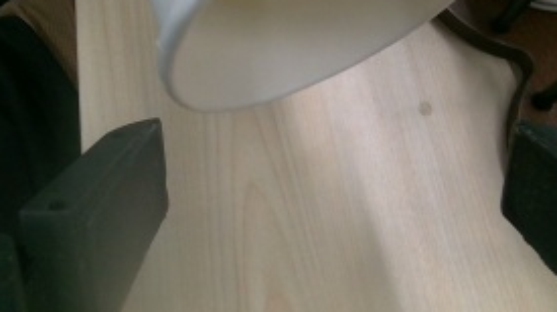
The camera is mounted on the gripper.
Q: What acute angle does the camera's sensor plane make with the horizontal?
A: 14°
